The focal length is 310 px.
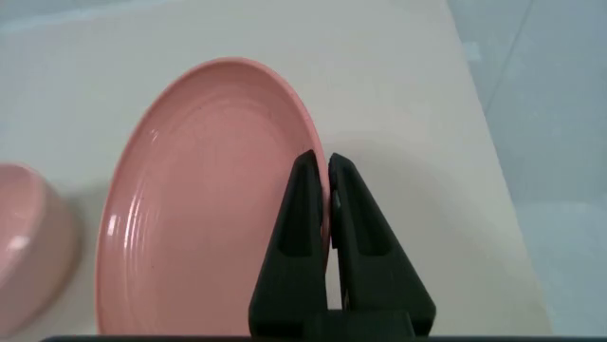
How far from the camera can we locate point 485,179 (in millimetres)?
242

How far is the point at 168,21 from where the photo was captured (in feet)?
1.691

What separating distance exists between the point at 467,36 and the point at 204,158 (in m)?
0.550

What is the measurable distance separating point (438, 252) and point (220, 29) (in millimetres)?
422

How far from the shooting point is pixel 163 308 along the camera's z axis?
0.174m

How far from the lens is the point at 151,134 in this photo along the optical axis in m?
0.188

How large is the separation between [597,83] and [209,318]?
79.4 cm

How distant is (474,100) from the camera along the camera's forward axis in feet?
0.944

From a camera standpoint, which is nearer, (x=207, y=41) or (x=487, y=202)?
(x=487, y=202)

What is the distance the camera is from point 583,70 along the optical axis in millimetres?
576

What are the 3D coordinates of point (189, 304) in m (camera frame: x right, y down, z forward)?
(-0.059, 0.071, 0.165)

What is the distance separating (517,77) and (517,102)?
0.068 metres

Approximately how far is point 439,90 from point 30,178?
0.374 meters

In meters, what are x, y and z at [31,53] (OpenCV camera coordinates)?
(-0.491, -0.216, 0.567)

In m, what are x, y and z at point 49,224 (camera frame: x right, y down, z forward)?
(-0.180, 0.039, 0.223)

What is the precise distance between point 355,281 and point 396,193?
0.624 feet

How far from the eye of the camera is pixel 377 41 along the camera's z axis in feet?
1.207

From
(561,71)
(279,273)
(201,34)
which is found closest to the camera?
(279,273)

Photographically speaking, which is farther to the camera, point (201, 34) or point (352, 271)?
point (201, 34)

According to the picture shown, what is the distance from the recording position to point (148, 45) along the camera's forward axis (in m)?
0.484

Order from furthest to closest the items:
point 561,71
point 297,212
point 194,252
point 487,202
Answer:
point 561,71
point 487,202
point 194,252
point 297,212

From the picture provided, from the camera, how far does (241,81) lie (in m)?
0.159

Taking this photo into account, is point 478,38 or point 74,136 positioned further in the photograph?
point 478,38
